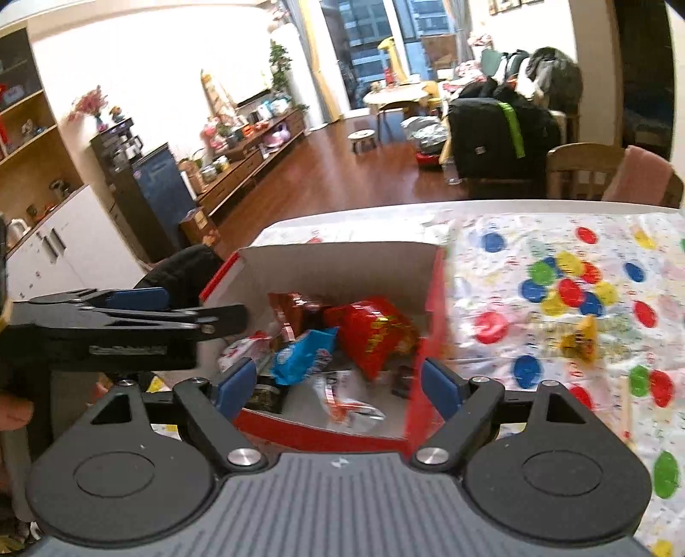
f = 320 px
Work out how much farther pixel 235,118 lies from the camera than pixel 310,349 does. 268.6cm
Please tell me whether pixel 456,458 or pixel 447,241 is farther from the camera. pixel 447,241
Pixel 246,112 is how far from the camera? 331.9cm
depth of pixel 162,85 216.7cm
